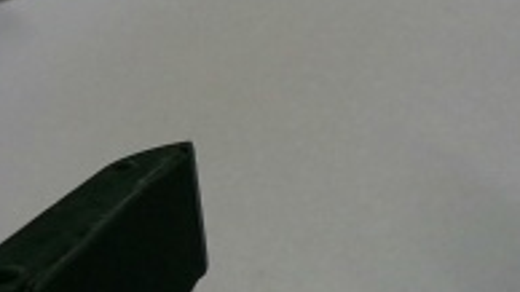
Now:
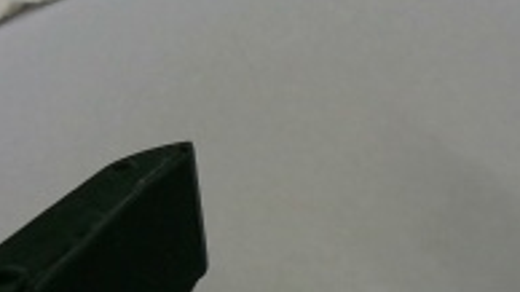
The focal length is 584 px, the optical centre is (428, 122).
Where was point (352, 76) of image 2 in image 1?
[257, 5]
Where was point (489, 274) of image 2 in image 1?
[330, 108]
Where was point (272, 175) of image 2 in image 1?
[192, 73]
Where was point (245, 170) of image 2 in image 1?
[174, 73]
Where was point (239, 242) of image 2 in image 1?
[164, 116]
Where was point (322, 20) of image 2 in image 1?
out of view
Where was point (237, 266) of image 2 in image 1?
[160, 130]
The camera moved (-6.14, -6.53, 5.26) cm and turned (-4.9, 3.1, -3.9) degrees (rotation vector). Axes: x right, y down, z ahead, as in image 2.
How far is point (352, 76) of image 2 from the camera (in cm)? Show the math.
Match in image 1: (257, 5)
Lens distortion: small
Without the rotation = (257, 5) rotated by (4.9, -3.1, 3.9) degrees = (228, -64)
Shift in y = -64 - 76 = -140 px
Pixels from centre = -64 - 122 = -186 px
Depth = (focal length * move down - pixels from centre * move ahead) / shift = (584 * (-6.53) - (-186) * 5.26) / (-140) = (-3813.52 - (-978.36)) / (-140) = -2835.16 / (-140) = 20.3 cm
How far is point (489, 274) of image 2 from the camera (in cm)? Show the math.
Match in image 1: (330, 108)
Lens distortion: small
Without the rotation = (330, 108) rotated by (4.9, -3.1, 3.9) degrees = (299, 50)
Shift in y = 50 - 274 = -224 px
Pixels from centre = 50 - 122 = -72 px
Depth = (focal length * move down - pixels from centre * move ahead) / shift = (584 * (-6.53) - (-72) * 5.26) / (-224) = (-3813.52 - (-378.72)) / (-224) = -3434.8 / (-224) = 15.3 cm
